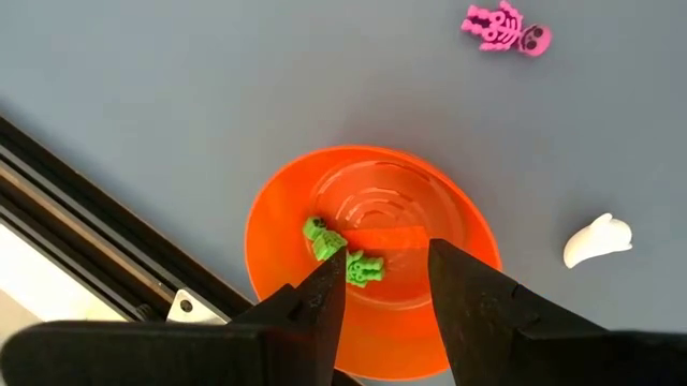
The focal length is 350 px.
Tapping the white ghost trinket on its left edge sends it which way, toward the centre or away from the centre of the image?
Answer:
Away from the centre.
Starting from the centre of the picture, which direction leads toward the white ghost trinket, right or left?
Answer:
Right.
